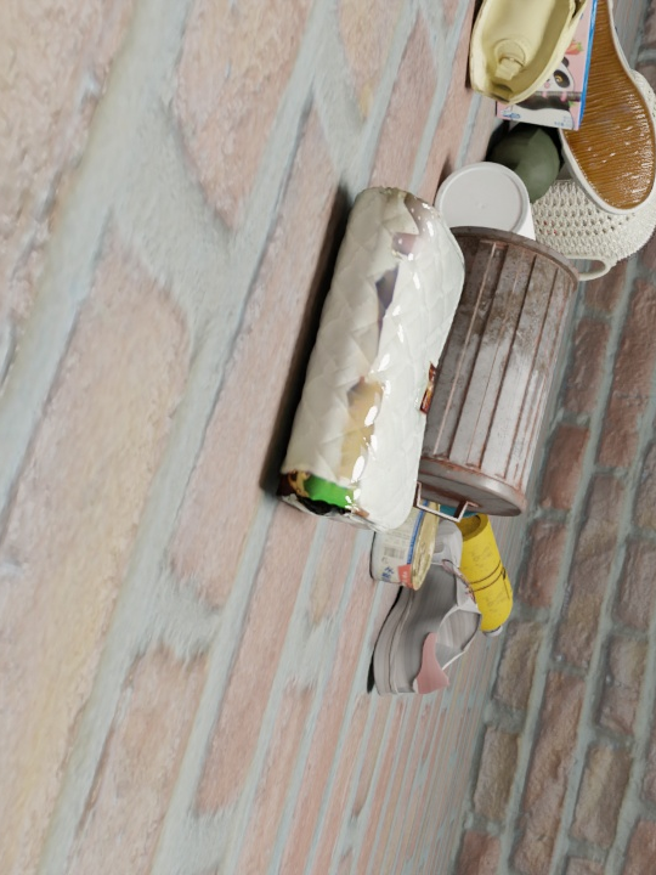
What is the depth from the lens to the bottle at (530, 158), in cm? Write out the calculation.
Opposite edges: (505, 131), (555, 181)
True size across the view ~ 7.4 cm
Apparent size = sqrt((555 - 505)**2 + (181 - 131)**2) = 71 px
Focal length ~ 1110 px
Distance from the camera = focal length * true size / apparent size = 1110 * 7.4 / 71 = 115.7 cm
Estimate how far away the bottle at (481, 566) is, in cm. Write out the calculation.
Opposite edges: (465, 518), (502, 628)
True size across the view ~ 13.9 cm
Apparent size = sqrt((502 - 465)**2 + (628 - 518)**2) = 116 px
Distance from the camera = focal length * true size / apparent size = 1110 * 13.9 / 116 = 133.0 cm
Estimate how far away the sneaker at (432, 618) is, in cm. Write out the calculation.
Opposite edges: (457, 526), (374, 692)
True size across the view ~ 19.5 cm
Apparent size = sqrt((457 - 374)**2 + (692 - 526)**2) = 186 px
Distance from the camera = focal length * true size / apparent size = 1110 * 19.5 / 186 = 116.4 cm
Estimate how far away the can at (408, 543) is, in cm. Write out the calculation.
Opposite edges: (413, 507), (395, 584)
True size across the view ~ 7.1 cm
Apparent size = sqrt((413 - 395)**2 + (584 - 507)**2) = 79 px
Distance from the camera = focal length * true size / apparent size = 1110 * 7.1 / 79 = 99.8 cm
